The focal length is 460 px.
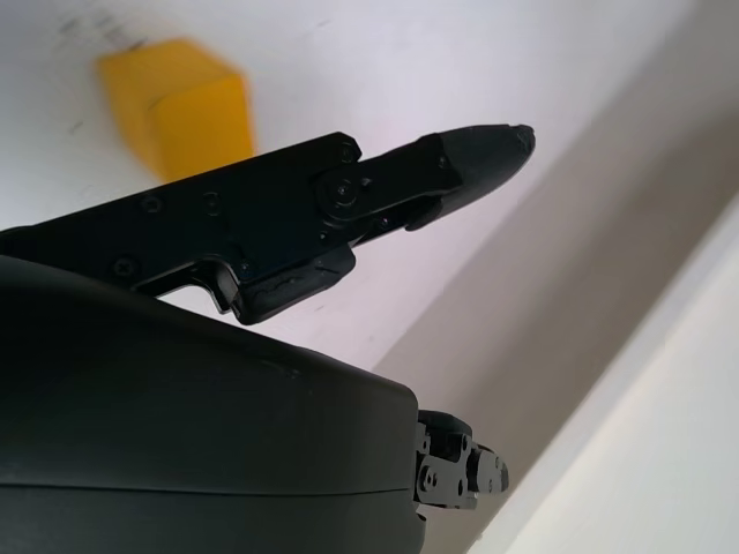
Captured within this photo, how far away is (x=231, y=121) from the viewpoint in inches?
7.74

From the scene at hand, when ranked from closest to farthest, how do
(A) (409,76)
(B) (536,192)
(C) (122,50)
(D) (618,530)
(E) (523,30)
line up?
(C) (122,50) < (A) (409,76) < (E) (523,30) < (D) (618,530) < (B) (536,192)

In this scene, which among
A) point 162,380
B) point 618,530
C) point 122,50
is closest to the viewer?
point 162,380

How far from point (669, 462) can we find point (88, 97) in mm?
693

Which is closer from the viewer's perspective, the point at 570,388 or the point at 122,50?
the point at 122,50

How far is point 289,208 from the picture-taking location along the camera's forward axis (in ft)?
0.282

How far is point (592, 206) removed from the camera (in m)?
0.710

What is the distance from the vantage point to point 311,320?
43.5cm

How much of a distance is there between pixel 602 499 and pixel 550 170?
0.453m

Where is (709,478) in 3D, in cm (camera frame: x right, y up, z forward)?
(40.5, -24.5, 55.1)

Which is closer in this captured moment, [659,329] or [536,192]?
[659,329]

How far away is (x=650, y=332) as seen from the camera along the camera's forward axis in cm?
56.0

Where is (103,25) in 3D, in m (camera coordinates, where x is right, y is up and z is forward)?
(-0.119, 0.109, 0.194)

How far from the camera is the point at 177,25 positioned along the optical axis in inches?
8.39

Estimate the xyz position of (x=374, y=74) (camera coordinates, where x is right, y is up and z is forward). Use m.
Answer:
(-0.003, 0.144, 0.319)

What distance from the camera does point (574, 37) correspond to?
1.629 ft

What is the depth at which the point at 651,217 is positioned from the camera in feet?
2.313

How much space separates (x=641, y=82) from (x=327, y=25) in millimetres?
642

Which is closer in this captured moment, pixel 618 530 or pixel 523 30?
pixel 523 30

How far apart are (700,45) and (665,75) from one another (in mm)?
75

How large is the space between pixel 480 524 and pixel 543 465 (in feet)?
0.323

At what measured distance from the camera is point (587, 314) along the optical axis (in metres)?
0.669

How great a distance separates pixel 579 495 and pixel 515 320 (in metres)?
0.245
